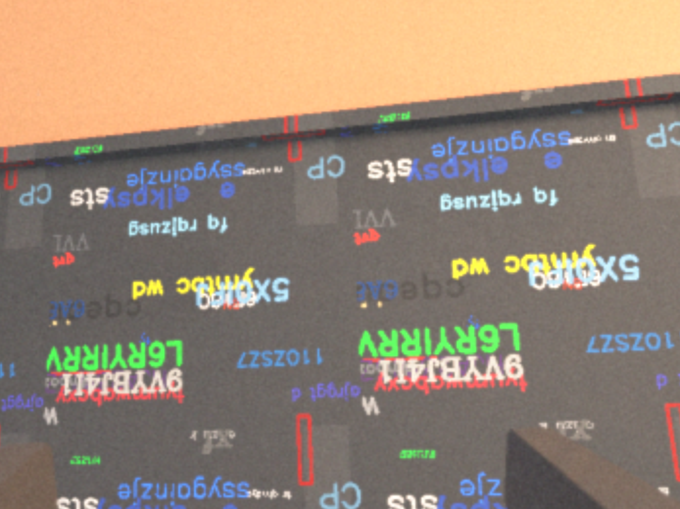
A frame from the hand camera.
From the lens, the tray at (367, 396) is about 20 cm away.
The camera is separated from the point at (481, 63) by 23 cm.
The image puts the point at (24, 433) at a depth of 21 cm.
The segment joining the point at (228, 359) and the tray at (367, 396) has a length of 5 cm.
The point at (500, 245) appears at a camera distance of 21 cm.
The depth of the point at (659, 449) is 19 cm.
